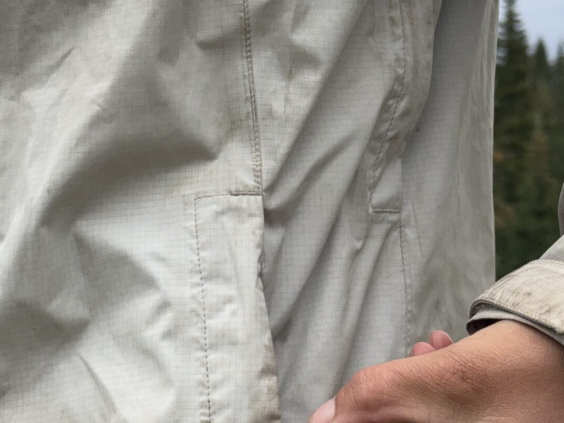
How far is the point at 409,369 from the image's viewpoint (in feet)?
2.79

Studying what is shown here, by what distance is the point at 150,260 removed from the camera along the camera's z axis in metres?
0.85

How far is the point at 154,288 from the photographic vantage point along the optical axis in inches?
33.0

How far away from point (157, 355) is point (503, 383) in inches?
10.9

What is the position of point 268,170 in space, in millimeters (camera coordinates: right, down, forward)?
(-12, -34, 874)

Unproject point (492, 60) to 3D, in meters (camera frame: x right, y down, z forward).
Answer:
(0.23, -0.16, 1.14)

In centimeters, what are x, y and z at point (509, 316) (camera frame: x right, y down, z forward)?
(19, 9, 88)

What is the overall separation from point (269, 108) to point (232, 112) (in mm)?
32

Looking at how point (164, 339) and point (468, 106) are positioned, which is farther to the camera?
point (468, 106)

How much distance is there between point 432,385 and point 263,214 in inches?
7.7

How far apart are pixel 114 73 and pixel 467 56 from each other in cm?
39

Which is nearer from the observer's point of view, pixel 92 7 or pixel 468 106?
pixel 92 7

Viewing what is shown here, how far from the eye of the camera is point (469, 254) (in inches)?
42.8

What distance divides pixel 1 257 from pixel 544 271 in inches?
18.0

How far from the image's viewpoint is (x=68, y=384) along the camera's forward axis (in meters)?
0.85

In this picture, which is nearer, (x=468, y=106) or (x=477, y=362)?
(x=477, y=362)

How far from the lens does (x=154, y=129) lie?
2.84 ft

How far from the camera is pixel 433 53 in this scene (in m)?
1.07

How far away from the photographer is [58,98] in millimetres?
878

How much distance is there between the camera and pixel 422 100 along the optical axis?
99 centimetres

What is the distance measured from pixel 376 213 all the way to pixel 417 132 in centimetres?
12
